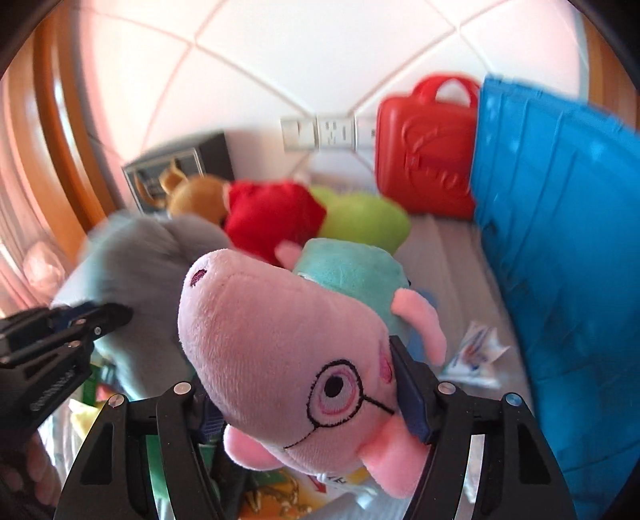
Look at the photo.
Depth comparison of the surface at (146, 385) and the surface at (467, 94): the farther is the surface at (467, 94).
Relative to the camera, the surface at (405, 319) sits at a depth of 15.4 cm.
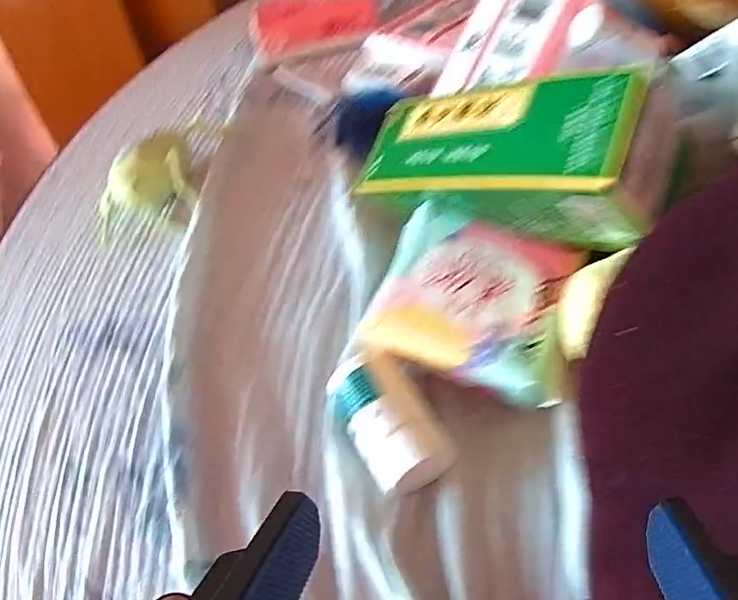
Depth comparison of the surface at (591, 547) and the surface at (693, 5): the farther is the surface at (693, 5).
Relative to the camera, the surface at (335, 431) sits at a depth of 24.0 cm.
